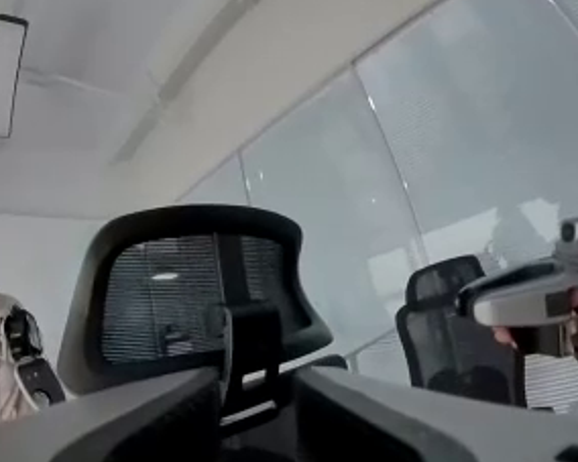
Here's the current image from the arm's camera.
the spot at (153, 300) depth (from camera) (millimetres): 301
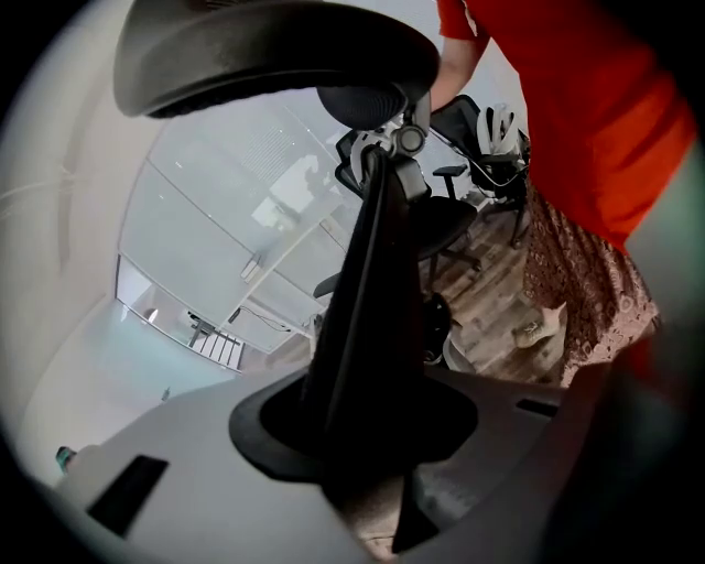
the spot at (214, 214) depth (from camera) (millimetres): 1127
